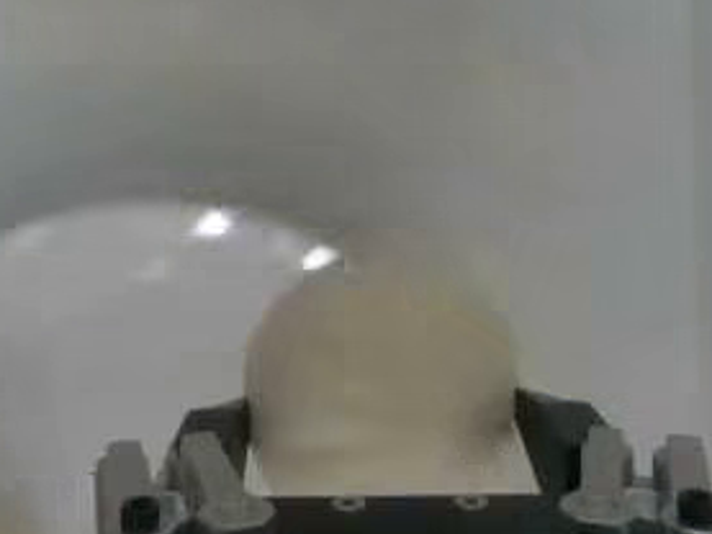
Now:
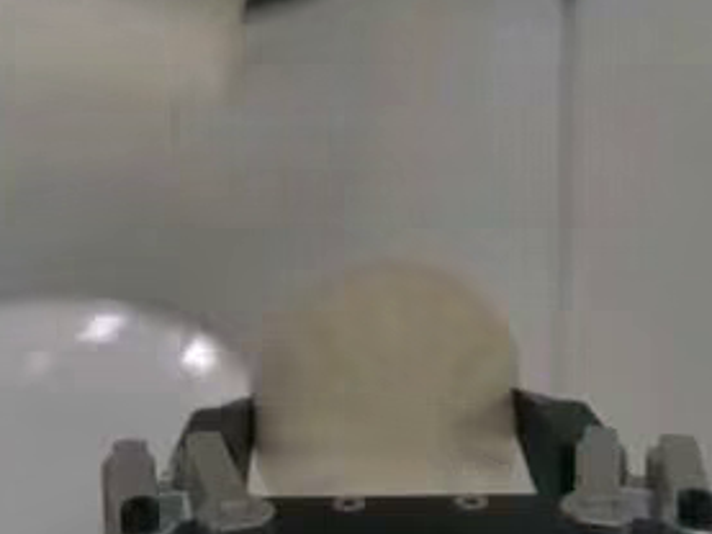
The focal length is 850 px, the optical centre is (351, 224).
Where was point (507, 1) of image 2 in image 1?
out of view
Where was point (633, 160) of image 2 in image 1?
out of view
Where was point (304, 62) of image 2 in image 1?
out of view
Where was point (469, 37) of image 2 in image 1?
out of view
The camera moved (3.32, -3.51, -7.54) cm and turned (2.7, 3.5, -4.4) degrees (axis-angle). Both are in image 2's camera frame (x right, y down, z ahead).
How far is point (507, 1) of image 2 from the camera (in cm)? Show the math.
Match in image 1: out of view, so can't triangulate
Depth ≈ 56.7 cm
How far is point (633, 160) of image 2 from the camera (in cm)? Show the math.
Match in image 1: out of view, so can't triangulate
Depth ≈ 58.3 cm
